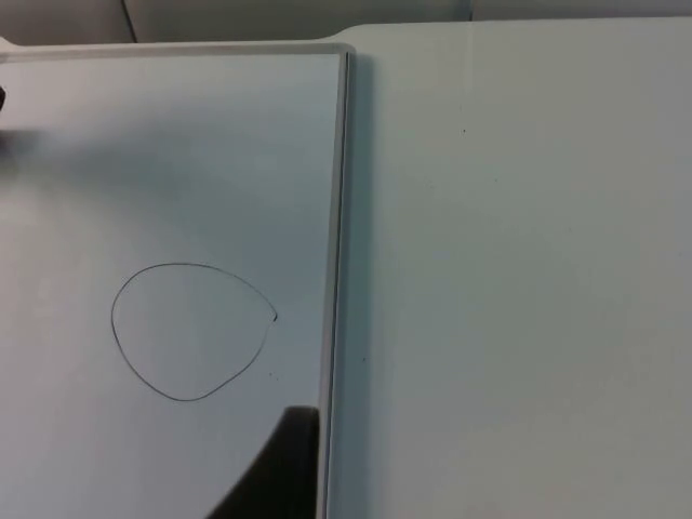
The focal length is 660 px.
Of the point at <689, 250> and the point at <370, 429>, the one in front from the camera's view is the point at <370, 429>.
The straight-line distance between the point at <60, 264> and the point at <388, 37> is sixteen inches.
Measured from the camera, the point at <388, 37> is twenty-eight inches away.
